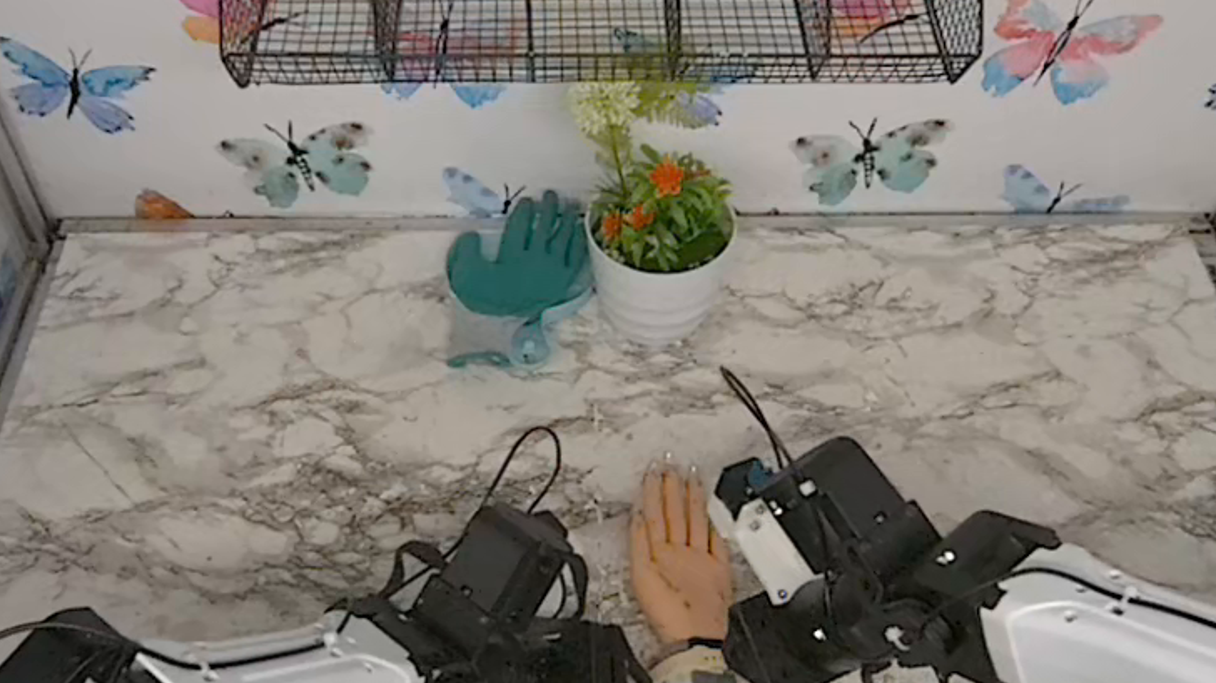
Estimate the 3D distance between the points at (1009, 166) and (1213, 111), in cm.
18.5
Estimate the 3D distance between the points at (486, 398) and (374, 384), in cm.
10.2
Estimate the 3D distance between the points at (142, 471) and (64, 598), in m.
0.124
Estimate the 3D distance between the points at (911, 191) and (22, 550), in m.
0.876
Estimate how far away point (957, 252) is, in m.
1.217
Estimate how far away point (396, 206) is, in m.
1.269
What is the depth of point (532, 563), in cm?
74.5
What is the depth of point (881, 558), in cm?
68.2
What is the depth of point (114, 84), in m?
1.153
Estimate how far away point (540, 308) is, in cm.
112.0
